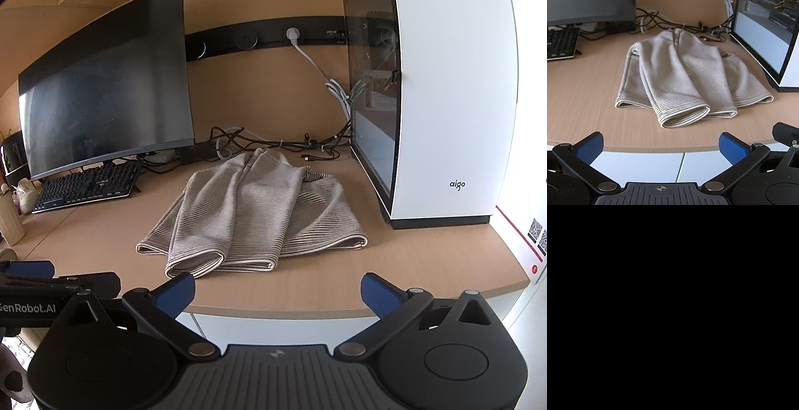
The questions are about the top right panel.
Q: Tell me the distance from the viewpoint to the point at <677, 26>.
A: approximately 66.9 centimetres
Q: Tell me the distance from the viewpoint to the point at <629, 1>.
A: approximately 43.7 centimetres
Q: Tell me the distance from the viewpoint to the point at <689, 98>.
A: approximately 31.5 centimetres
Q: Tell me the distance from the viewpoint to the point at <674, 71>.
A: approximately 41.0 centimetres
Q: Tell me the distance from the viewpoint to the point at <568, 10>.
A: approximately 42.1 centimetres
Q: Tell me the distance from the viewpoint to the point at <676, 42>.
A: approximately 49.7 centimetres
